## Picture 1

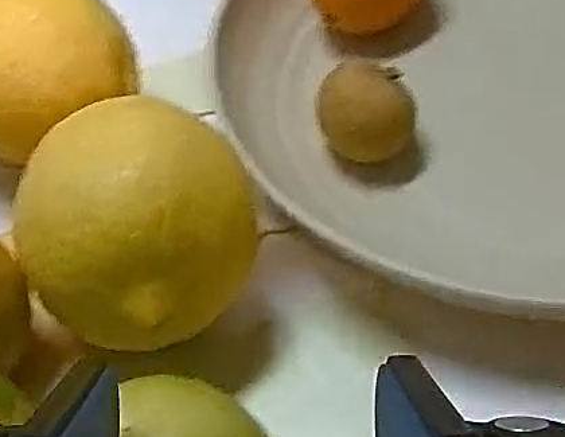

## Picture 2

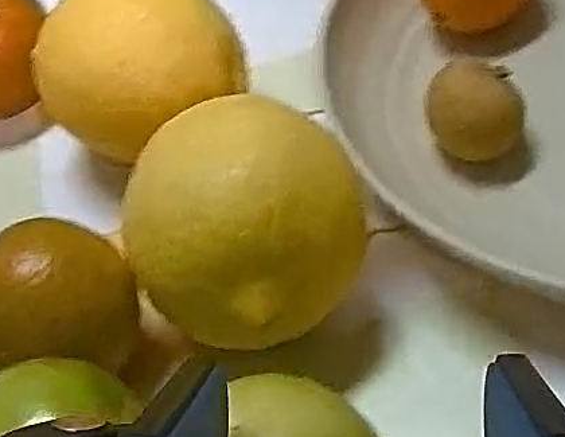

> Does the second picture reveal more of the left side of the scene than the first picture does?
yes
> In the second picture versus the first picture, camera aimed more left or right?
left
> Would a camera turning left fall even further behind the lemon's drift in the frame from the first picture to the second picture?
yes
